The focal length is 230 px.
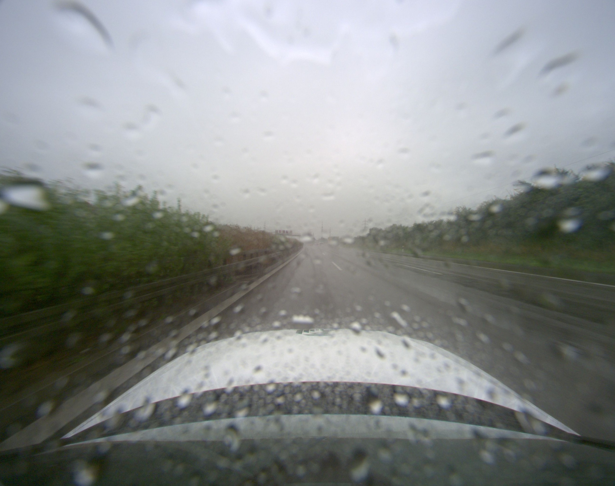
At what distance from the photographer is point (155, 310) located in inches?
180

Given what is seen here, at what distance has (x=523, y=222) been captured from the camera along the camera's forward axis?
21.9 meters

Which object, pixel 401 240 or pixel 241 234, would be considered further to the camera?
pixel 401 240

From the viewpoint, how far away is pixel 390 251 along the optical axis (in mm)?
40687

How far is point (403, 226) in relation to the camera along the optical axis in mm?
51207

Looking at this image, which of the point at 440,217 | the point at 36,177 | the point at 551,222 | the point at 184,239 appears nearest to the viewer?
the point at 36,177

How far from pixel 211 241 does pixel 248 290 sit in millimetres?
1980

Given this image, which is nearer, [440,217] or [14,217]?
[14,217]

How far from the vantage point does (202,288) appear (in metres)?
6.28

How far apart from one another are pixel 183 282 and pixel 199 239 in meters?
1.20

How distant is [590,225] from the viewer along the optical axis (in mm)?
16096

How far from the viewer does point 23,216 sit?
2612 mm

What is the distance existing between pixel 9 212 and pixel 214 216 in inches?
175

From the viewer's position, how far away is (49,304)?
282 centimetres

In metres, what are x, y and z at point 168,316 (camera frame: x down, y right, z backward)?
(1.40, -2.73, -4.39)

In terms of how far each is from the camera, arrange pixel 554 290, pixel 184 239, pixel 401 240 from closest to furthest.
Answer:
1. pixel 184 239
2. pixel 554 290
3. pixel 401 240

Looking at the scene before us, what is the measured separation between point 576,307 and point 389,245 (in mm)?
47190

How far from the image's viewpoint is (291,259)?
21.7 metres

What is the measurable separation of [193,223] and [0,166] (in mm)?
3691

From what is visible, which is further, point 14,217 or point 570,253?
point 570,253

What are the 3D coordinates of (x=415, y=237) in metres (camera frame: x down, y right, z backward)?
(-0.79, 19.64, -43.41)

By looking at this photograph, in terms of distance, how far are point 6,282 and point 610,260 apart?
22.8 meters

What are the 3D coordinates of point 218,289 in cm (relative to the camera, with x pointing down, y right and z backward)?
(145, -289, -709)
